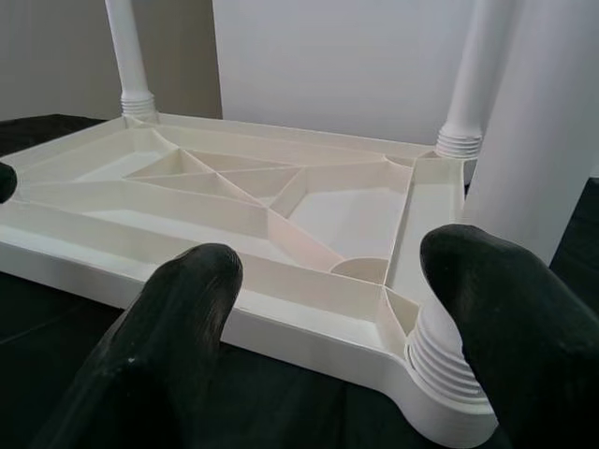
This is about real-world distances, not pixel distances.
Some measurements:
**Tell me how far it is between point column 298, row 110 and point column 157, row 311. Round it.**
48cm

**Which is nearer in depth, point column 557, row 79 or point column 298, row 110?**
point column 557, row 79

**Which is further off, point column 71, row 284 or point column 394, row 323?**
point column 71, row 284

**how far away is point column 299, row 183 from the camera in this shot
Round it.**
34cm

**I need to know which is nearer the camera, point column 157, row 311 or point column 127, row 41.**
point column 157, row 311

